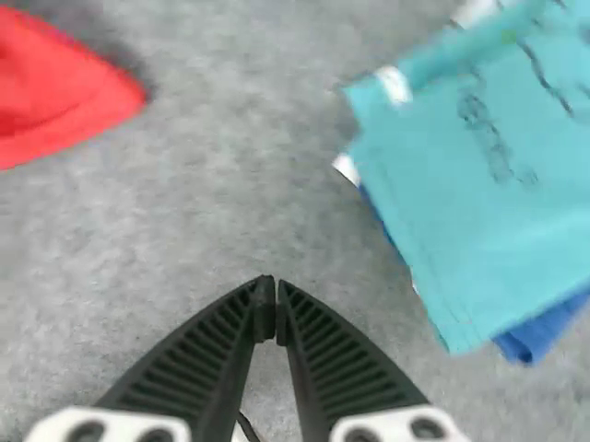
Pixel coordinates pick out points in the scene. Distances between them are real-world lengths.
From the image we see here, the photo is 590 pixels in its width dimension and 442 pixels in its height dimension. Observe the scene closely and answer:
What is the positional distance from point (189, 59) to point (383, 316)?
0.196 metres

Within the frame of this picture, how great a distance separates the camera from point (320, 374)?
9.2 centimetres

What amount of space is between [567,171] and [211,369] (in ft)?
0.649

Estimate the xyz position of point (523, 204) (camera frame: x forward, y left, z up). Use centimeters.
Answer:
(20.6, -10.8, 0.8)

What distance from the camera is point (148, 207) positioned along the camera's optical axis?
0.807ft

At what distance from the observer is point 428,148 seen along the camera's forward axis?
20.3cm

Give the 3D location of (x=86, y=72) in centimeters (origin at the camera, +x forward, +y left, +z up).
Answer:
(21.3, 11.2, 7.6)

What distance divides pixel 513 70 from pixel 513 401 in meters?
0.227

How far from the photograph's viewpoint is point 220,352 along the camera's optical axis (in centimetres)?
9.8

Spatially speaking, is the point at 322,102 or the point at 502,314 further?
the point at 322,102

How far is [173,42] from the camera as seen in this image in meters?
0.230

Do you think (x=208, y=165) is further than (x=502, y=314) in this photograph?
Yes

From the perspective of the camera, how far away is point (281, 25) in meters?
0.233

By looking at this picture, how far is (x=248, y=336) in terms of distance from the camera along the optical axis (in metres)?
0.114

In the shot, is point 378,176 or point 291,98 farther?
point 291,98

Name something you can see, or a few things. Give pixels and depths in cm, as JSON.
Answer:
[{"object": "folded teal shirt", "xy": [480, 175], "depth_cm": 20.4}, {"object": "blue shirt", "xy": [545, 331], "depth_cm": 22.7}]

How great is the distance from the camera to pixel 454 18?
241mm

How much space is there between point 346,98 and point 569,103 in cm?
11.3
